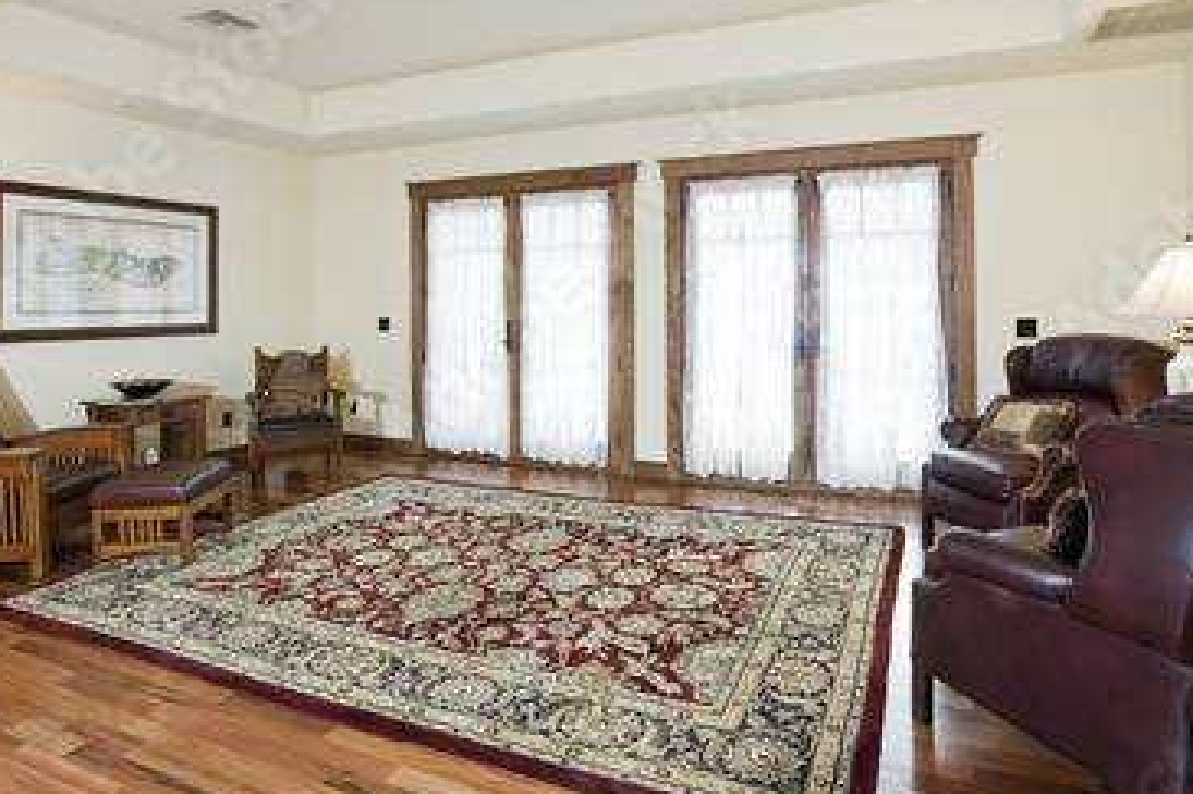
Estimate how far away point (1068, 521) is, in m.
1.945
